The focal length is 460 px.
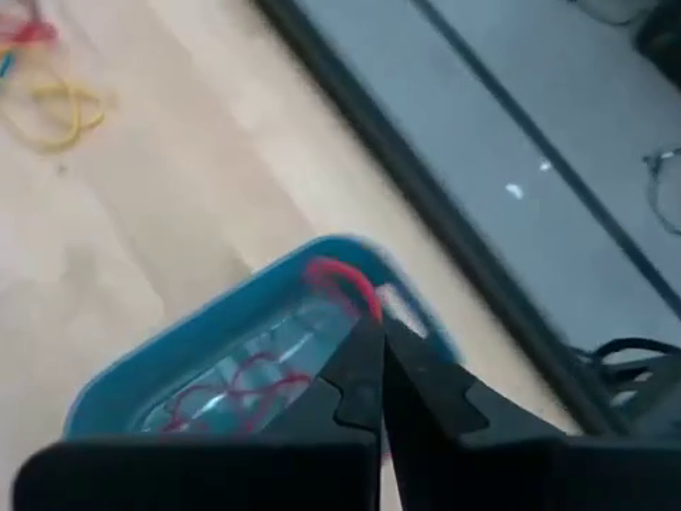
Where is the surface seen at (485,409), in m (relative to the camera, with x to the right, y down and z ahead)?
(0.020, 0.022, 0.064)

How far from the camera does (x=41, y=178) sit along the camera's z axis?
0.821ft

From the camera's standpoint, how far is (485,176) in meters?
1.453

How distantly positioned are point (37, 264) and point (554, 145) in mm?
1655

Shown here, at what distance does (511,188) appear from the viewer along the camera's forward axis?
57.73 inches

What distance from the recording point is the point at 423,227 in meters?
0.303

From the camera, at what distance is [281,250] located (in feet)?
0.894

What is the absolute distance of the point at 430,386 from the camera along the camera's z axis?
0.071 meters

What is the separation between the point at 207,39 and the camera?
0.311 m

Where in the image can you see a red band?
(346,288)

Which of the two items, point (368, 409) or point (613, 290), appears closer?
point (368, 409)

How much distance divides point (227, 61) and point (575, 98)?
173.0 centimetres

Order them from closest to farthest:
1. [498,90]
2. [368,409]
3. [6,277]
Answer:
[368,409] < [6,277] < [498,90]

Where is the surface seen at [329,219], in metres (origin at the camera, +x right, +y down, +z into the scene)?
(-0.007, -0.022, 0.287)

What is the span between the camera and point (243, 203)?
0.906 ft

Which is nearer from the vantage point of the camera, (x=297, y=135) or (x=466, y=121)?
(x=297, y=135)

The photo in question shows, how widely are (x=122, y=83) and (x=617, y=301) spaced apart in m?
1.533

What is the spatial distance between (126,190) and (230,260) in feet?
0.232
